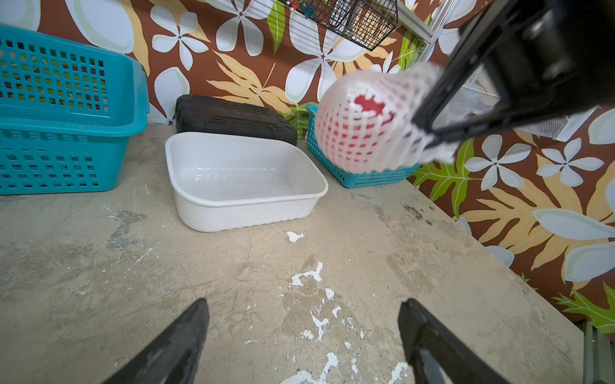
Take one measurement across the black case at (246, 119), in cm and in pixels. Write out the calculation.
Real size ≈ 24.0 cm
Edge pixels: (175, 112), (291, 125)
Apparent size = √((291 - 175)² + (125 - 112)²) = 117 px
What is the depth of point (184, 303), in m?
0.22
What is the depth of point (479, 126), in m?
0.12
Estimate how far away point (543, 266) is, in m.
0.55
